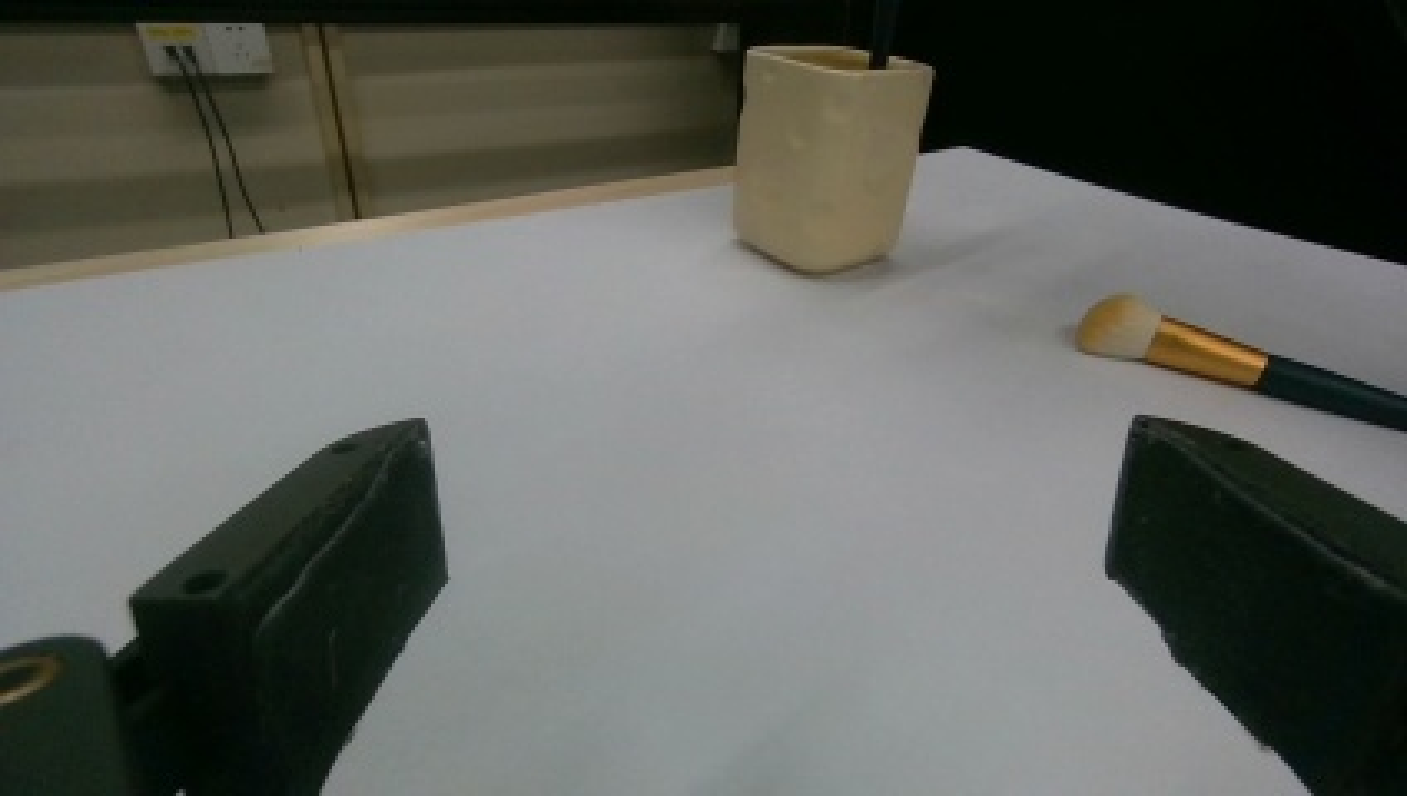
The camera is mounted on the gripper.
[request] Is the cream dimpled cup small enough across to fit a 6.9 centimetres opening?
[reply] No.
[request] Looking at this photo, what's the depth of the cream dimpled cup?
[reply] Roughly 36.5 centimetres.
